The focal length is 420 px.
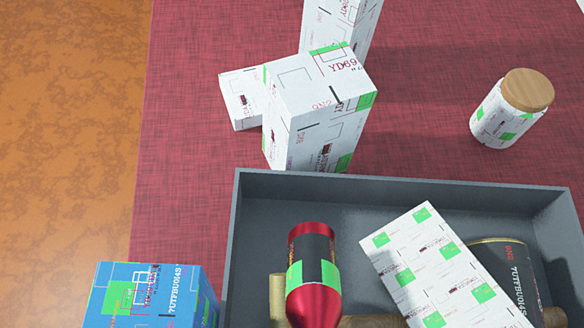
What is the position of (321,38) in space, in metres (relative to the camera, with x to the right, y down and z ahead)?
(0.037, -0.159, 0.533)

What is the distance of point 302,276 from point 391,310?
0.534 ft

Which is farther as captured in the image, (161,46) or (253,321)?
(161,46)

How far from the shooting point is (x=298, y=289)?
36.0 cm

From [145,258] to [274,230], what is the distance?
0.153 metres

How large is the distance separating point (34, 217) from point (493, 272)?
4.401ft

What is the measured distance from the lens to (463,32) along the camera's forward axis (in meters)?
0.697

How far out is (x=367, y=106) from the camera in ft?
1.410

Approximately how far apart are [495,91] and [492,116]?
0.032 m

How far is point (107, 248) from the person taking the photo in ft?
4.216

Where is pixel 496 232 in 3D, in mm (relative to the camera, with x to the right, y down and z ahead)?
(257, 85, 530)

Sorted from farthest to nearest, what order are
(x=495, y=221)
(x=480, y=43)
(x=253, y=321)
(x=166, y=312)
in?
(x=480, y=43), (x=495, y=221), (x=253, y=321), (x=166, y=312)

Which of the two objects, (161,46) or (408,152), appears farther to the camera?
(161,46)

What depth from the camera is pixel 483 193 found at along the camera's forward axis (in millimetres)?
495

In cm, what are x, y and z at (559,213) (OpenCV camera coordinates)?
(31.0, 5.8, 48.9)

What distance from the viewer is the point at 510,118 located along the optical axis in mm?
529

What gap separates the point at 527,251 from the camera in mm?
453

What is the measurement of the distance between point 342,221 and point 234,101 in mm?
214

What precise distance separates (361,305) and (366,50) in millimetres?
341

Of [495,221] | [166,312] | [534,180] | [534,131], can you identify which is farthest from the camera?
[534,131]

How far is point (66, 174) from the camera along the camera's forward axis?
4.563 ft

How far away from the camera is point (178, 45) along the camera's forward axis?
2.112 feet

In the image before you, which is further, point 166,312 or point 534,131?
point 534,131
